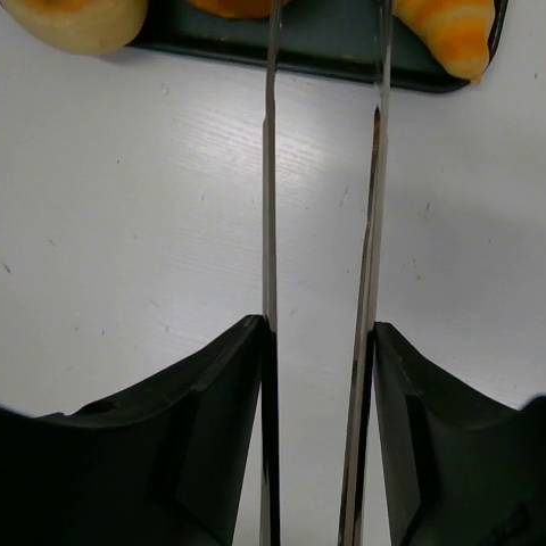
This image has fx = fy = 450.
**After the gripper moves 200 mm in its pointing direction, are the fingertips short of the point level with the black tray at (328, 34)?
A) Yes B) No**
A

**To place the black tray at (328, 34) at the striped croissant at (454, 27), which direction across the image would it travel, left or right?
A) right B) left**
A

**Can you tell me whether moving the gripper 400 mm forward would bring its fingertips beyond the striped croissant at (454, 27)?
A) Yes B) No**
A

